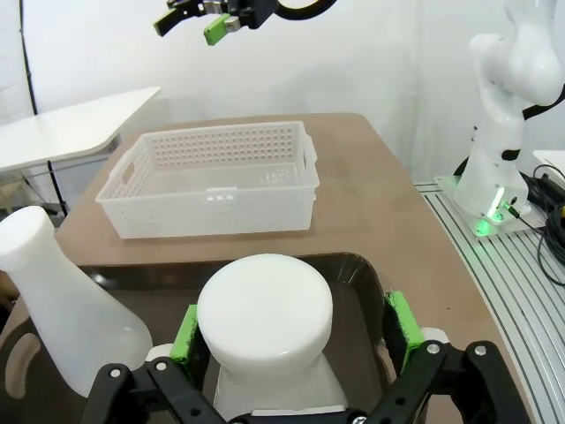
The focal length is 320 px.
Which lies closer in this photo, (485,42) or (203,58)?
(485,42)

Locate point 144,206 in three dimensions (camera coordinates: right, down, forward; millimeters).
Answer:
(-170, -13, 371)

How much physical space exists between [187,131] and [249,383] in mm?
490

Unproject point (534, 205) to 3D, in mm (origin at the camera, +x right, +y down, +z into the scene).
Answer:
(692, -30, 683)

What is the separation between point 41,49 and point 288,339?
174.8cm

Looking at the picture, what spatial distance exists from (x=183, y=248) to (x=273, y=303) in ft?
1.028

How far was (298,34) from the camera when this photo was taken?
1168 millimetres

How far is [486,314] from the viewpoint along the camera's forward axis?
0.294 m

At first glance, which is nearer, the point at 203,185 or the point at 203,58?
the point at 203,185

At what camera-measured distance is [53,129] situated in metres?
0.876

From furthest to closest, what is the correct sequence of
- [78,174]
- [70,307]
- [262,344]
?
[78,174]
[70,307]
[262,344]

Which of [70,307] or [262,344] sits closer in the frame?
[262,344]

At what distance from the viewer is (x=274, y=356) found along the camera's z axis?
96 millimetres

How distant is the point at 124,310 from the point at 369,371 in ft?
0.735

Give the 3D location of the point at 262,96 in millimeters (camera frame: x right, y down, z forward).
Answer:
(-85, -521, 1327)

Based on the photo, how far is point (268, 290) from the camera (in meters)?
0.114

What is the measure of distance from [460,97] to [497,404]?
156.8 cm

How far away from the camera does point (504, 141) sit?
0.537 m

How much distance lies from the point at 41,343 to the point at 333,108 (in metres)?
1.367

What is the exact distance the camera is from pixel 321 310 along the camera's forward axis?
109 millimetres

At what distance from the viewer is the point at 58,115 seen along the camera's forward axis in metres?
1.015

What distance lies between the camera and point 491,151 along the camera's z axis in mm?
565

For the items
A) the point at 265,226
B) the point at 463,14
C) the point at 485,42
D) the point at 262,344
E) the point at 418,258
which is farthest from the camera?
the point at 463,14
